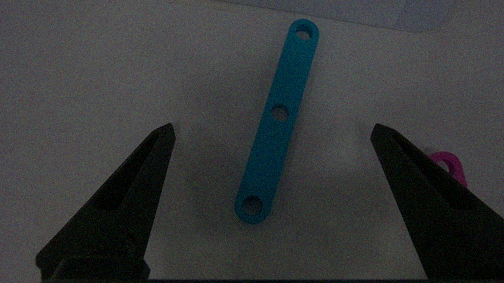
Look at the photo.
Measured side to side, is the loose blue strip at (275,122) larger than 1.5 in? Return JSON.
{"result": false}
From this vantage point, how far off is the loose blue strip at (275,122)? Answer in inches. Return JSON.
{"result_in": 5}
